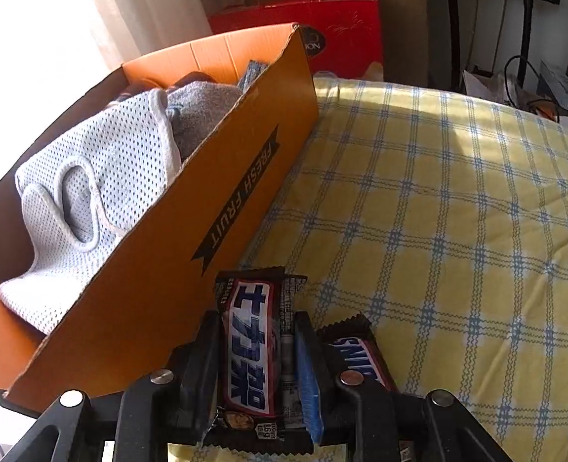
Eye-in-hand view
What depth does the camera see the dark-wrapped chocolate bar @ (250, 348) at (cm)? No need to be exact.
10 centimetres or so.
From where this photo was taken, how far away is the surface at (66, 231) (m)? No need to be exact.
It's 0.19 metres away.
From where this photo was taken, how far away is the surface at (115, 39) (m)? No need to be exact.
I'd say 0.27 metres.
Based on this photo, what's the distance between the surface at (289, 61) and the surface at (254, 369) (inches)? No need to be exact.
Looks like 7 inches.
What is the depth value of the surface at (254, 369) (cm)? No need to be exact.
The camera is 10 centimetres from the surface at (254, 369).
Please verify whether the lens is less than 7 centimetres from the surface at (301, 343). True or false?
False.
